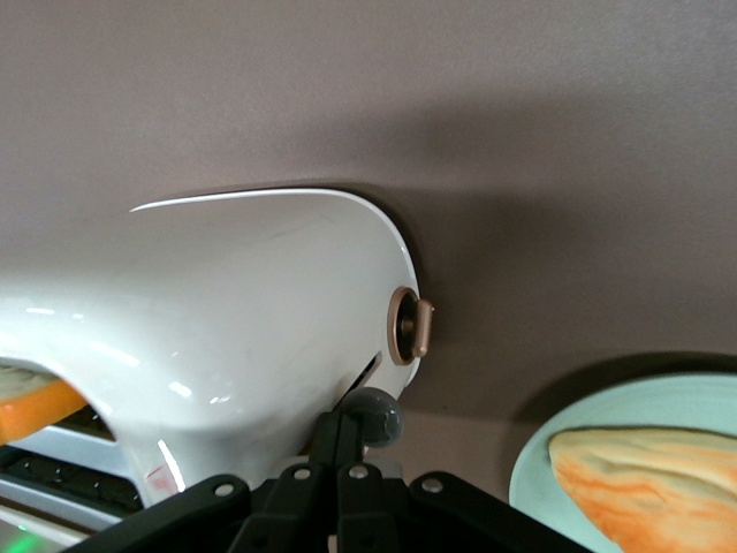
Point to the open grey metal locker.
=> Not in frame
